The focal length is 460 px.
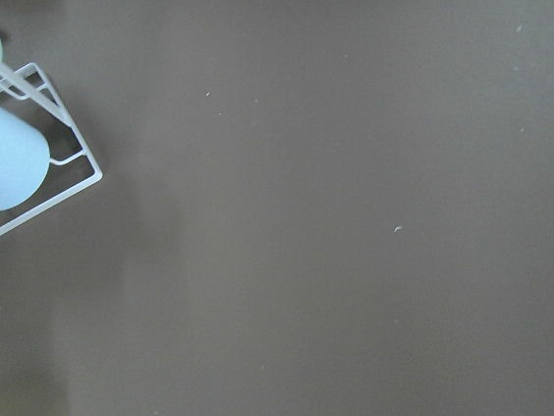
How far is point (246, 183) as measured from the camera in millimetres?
433

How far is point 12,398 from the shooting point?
1.299ft

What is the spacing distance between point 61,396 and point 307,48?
399 millimetres

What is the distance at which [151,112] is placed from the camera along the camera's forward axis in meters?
0.446

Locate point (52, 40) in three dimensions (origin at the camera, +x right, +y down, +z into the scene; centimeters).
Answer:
(-22.7, -16.9, 46.1)

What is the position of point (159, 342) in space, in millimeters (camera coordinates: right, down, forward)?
(-106, 121, 406)

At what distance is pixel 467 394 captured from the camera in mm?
399

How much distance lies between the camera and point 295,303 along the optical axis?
0.412 metres

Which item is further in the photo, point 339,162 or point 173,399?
point 339,162

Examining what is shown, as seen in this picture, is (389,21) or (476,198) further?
(389,21)

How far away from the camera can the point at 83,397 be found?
0.397 meters

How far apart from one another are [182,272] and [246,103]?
0.174 m

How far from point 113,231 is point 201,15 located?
234 mm

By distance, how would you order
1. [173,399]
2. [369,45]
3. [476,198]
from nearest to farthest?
[173,399] → [476,198] → [369,45]

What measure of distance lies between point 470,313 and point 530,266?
0.071 metres

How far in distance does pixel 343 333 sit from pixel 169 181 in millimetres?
214

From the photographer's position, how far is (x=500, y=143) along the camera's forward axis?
1.450ft

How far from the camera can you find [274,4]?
1.538ft

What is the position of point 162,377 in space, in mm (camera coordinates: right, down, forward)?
(-102, 150, 400)

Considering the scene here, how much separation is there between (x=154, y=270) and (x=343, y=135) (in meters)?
0.219

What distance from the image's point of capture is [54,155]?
0.441m

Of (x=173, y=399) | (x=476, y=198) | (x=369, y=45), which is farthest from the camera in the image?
(x=369, y=45)
